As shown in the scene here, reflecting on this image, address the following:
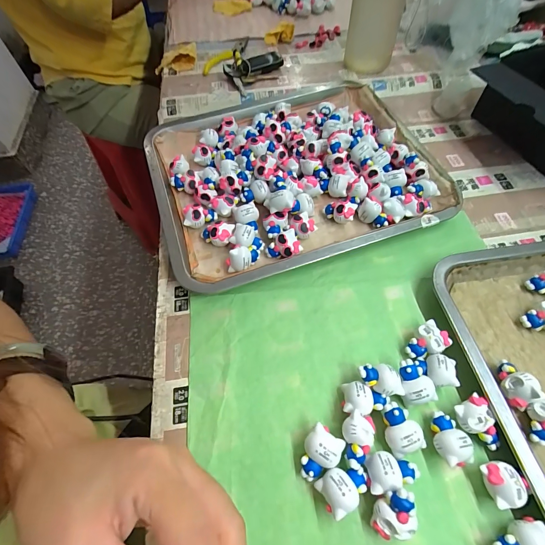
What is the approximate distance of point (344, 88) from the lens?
0.443m

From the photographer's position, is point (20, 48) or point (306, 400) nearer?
point (306, 400)

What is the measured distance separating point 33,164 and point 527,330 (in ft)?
6.910

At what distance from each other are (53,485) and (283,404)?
0.507 ft

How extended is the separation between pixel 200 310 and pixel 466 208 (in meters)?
0.312

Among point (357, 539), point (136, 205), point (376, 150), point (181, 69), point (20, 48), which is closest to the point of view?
point (357, 539)

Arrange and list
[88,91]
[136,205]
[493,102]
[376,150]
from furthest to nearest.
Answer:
[136,205], [88,91], [493,102], [376,150]

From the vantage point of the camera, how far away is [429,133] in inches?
16.77

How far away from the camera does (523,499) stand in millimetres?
201

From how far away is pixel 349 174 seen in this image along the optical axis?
35.6 centimetres

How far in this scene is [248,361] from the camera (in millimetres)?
265

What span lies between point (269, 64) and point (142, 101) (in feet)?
1.564

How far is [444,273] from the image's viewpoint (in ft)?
0.944

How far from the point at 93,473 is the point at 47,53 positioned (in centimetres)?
90.1

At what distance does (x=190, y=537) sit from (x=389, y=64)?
1.952 feet

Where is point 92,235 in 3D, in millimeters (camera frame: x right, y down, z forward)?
(-776, -161, 1362)

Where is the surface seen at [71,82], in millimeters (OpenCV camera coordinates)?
(-470, -444, 738)

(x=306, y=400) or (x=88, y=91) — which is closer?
(x=306, y=400)

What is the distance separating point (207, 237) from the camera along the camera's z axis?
327mm

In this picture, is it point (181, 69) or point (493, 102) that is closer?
point (493, 102)

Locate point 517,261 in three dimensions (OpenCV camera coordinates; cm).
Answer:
(23.5, -1.1, 30.2)

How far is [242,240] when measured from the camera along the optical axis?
310 millimetres

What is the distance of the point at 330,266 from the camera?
0.317 metres
